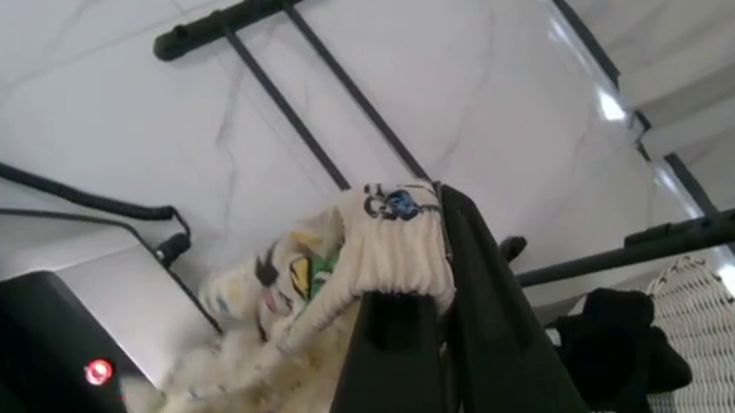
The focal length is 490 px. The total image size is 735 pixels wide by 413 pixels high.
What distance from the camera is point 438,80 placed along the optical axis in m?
1.135

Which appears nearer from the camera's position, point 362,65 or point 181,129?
point 181,129

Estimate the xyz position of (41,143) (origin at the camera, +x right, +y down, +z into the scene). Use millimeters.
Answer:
(-522, -101, 795)

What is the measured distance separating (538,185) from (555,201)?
0.061 m

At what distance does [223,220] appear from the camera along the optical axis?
877mm

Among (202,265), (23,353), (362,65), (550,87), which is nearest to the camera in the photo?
(23,353)

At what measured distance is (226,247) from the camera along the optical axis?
0.867 metres

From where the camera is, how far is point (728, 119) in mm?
1105

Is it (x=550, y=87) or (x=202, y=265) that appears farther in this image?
(x=550, y=87)

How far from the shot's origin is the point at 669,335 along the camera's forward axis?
750mm

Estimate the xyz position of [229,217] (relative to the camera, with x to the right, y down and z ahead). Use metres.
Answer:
(-0.247, 0.019, 0.882)

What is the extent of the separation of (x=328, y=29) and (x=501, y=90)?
1.470 feet

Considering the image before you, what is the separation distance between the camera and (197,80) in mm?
924

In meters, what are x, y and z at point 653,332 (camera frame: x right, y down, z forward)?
(0.289, 0.128, 0.475)

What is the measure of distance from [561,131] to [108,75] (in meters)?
1.025

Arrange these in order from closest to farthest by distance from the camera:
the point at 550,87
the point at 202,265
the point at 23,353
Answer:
the point at 23,353 < the point at 202,265 < the point at 550,87

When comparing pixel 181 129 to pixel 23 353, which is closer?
pixel 23 353

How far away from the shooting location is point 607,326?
0.481 metres

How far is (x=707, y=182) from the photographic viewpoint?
130.4 centimetres

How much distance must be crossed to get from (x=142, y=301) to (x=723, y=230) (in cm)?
64.9

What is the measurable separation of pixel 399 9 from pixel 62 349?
37.75 inches

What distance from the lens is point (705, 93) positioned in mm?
1160

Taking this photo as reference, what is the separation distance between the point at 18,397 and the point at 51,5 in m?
0.676
